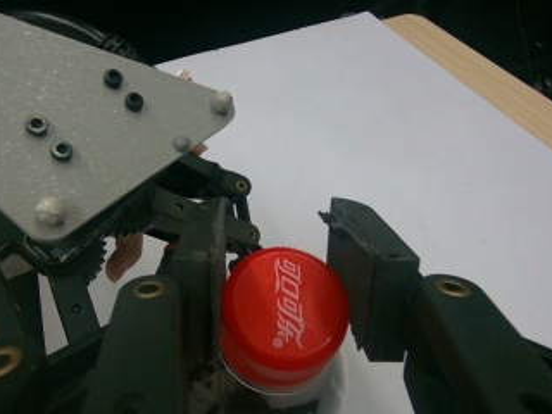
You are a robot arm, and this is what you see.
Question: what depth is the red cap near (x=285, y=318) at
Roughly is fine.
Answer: Roughly 8 centimeters from the viewpoint.

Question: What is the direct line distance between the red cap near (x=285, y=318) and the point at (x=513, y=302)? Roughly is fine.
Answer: Around 28 centimeters.

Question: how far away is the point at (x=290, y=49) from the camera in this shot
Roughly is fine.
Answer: The depth is 51 centimeters.

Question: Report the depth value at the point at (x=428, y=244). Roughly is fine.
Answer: Somewhere near 33 centimeters.

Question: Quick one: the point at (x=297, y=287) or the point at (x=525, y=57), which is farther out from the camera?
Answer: The point at (x=525, y=57), I'd say.

